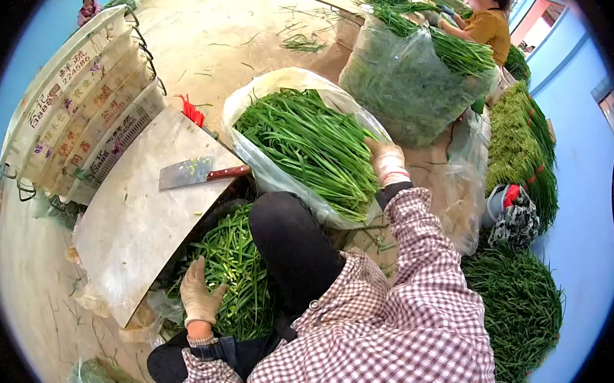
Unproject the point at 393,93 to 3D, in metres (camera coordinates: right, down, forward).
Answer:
(0.375, -0.428, 0.797)

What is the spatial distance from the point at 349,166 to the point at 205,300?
0.512m

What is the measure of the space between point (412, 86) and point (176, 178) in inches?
36.39

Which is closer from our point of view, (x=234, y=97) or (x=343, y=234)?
(x=234, y=97)

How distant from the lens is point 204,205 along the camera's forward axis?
1.694ft

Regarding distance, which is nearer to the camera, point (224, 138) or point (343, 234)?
point (224, 138)

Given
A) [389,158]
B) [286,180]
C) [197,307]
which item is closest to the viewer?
[197,307]

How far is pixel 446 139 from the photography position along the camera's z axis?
1125 millimetres

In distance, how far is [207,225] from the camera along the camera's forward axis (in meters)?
0.595

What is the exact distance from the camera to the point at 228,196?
0.647 meters

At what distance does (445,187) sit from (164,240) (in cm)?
124.5

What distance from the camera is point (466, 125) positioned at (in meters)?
1.235

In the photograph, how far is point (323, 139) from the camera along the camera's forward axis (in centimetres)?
63.4

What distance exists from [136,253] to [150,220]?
116 millimetres

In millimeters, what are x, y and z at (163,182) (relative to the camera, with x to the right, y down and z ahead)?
(-418, -28, 521)

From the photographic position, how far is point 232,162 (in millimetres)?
563

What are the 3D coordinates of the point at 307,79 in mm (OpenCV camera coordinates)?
(4, -398, 682)

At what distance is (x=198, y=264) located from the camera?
1.347ft

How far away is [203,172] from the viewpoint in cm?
53.5

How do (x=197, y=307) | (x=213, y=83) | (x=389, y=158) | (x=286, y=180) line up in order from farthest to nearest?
(x=213, y=83), (x=286, y=180), (x=389, y=158), (x=197, y=307)

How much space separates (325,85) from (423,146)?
29.46 inches

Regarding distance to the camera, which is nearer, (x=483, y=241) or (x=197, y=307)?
(x=197, y=307)

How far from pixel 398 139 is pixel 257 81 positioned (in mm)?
790
